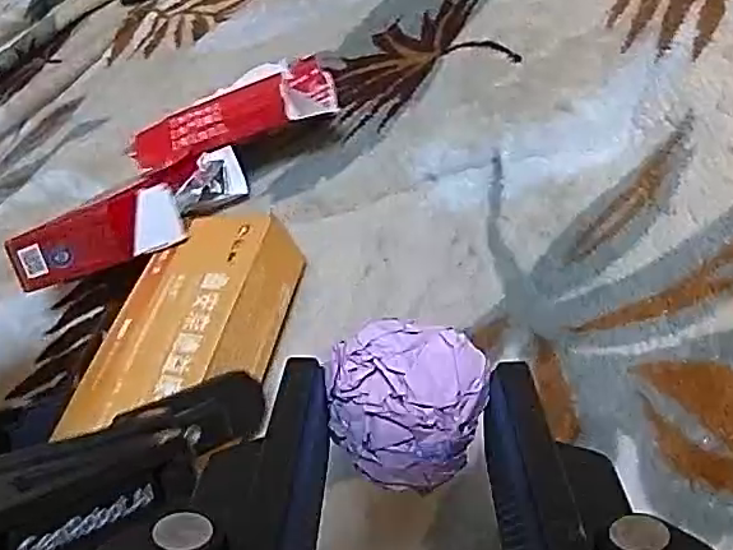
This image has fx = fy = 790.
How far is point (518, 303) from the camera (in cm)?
22.2
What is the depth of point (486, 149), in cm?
27.4
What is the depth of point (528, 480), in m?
0.087
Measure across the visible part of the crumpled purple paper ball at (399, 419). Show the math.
True span ≈ 2.7 cm
Edge pixels: (386, 487), (418, 321)
Span in pixels = √((418 − 386)² + (487 − 321)²) = 169 px
